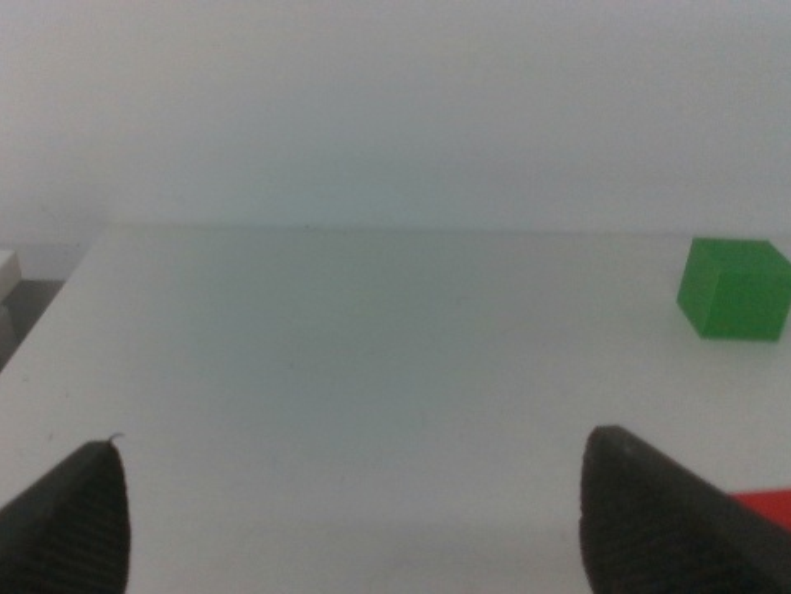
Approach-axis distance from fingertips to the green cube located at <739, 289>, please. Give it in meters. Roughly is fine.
0.34 m
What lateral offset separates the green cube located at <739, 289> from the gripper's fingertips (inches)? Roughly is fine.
Right: 10 in
